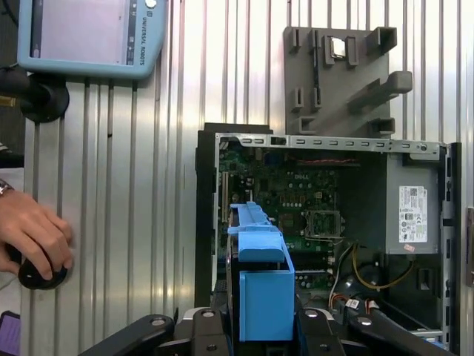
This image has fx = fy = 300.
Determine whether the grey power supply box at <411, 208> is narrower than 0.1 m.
No
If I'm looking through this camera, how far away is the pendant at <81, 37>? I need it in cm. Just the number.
48.1
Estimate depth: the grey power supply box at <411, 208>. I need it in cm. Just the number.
40.3
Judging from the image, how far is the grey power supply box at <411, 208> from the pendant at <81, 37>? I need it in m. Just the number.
0.575
